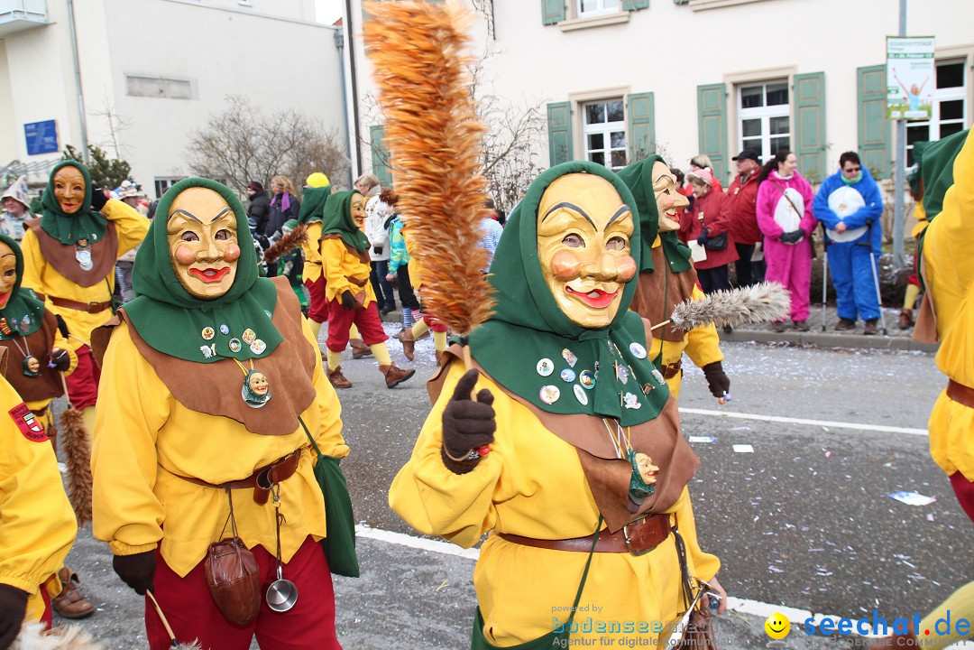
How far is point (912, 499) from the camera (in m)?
4.92
